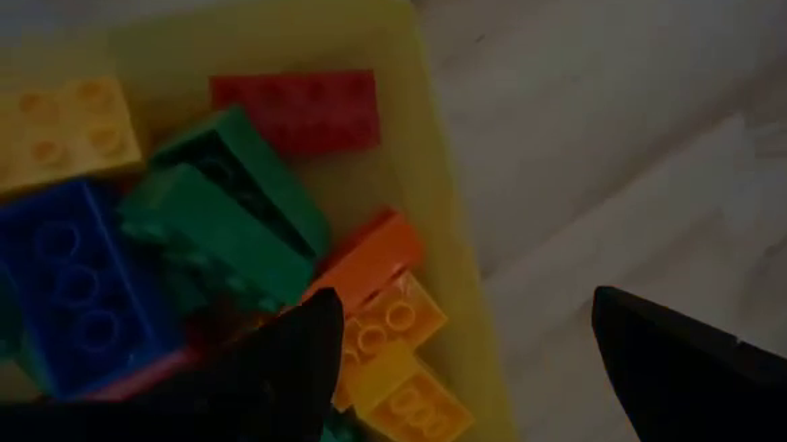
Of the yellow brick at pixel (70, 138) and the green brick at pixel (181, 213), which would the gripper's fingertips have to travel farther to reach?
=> The yellow brick.
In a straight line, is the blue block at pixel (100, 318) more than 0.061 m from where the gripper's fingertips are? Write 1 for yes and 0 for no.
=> 1
